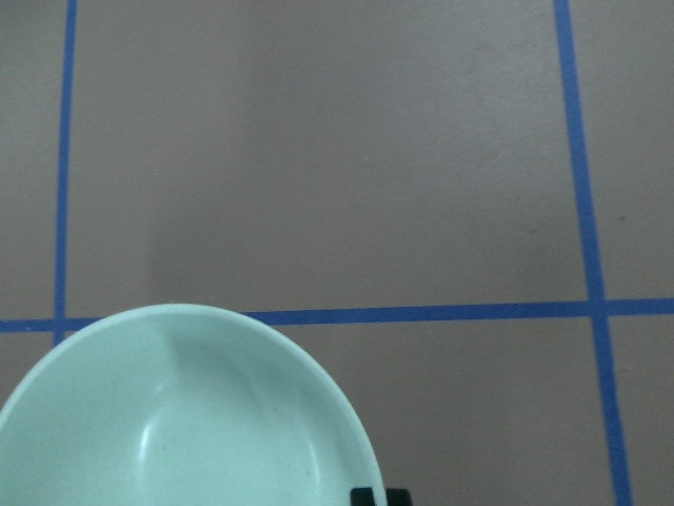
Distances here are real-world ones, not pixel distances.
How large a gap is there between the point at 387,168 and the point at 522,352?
15.4 centimetres

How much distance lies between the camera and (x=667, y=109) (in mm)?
315

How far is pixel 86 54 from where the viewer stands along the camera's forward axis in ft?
1.37

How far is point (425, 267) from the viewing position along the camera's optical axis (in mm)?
332

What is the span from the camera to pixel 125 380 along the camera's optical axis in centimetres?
18.9

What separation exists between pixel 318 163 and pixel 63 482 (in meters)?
0.25

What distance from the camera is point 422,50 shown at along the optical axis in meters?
0.35

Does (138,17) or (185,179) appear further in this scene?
(138,17)

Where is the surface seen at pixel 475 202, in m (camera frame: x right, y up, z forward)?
(0.094, 0.033, 0.331)

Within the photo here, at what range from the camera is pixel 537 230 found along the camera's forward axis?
1.052 ft

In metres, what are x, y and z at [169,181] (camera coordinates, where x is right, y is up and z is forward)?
(-0.132, 0.055, 0.382)

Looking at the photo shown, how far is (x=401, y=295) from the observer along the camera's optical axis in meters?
0.33

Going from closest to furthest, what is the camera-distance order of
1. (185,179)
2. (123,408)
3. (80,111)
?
(123,408) → (185,179) → (80,111)

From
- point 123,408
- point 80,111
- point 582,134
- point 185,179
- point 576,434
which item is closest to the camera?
point 123,408

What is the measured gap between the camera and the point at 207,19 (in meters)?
0.40

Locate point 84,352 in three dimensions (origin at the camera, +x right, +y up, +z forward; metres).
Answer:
(-0.094, -0.038, 0.180)

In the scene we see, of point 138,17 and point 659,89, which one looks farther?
point 138,17

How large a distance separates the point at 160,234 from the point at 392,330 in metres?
0.19

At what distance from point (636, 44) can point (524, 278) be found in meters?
0.17

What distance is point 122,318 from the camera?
7.02 inches

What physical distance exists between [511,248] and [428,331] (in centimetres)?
7.8

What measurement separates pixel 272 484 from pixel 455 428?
0.546 feet

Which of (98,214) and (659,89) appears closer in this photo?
(659,89)
